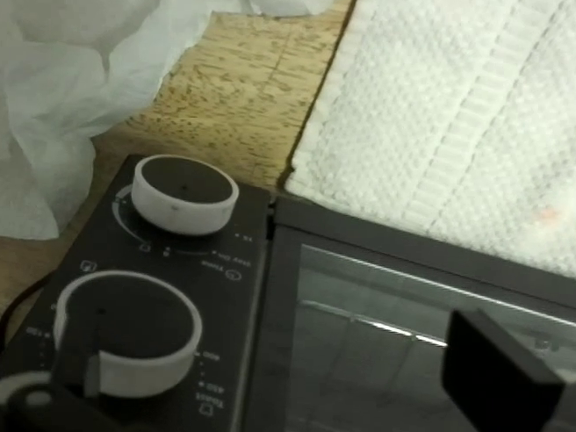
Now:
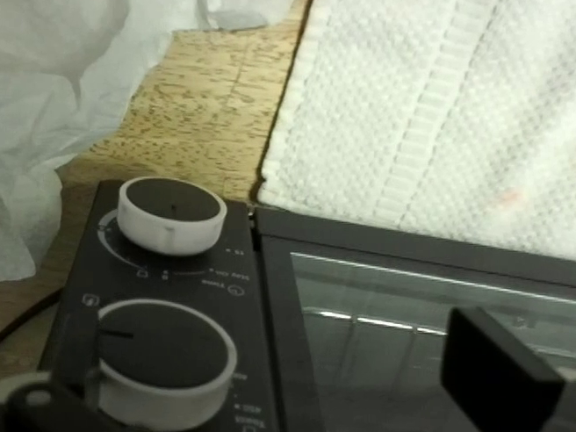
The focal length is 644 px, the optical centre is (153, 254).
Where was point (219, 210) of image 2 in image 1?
[231, 195]
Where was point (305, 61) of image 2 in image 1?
[346, 54]
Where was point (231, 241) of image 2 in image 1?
[242, 227]
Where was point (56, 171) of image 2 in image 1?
[91, 140]
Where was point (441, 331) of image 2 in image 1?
[441, 341]
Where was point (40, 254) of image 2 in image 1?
[66, 218]
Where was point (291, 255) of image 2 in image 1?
[302, 248]
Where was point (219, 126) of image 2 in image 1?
[255, 111]
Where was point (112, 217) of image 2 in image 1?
[128, 190]
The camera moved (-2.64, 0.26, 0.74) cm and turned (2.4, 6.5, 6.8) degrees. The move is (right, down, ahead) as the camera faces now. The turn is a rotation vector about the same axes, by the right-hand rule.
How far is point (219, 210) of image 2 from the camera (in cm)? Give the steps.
Match in image 1: (231, 195)
Lens distortion: small
Without the rotation = (231, 195) rotated by (-2.4, -6.5, -6.8) degrees = (152, 218)
Parallax in x = 152 - 219 = -67 px
Pixels from centre = 152 - 153 = -1 px
Depth = (focal length * move right - pixels from centre * move ahead) / parallax = (644 * (-2.64) - (-1) * 0.74) / (-67) = (-1700.16 - (-0.74)) / (-67) = -1699.42 / (-67) = 25.4 cm
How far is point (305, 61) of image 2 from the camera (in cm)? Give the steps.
Match in image 1: (346, 54)
Lens distortion: small
Without the rotation = (346, 54) rotated by (-2.4, -6.5, -6.8) degrees = (245, 71)
Parallax in x = 245 - 305 = -60 px
Pixels from centre = 245 - 153 = 92 px
Depth = (focal length * move right - pixels from centre * move ahead) / parallax = (644 * (-2.64) - 92 * 0.74) / (-60) = (-1700.16 - 68.08) / (-60) = -1768.24 / (-60) = 29.5 cm
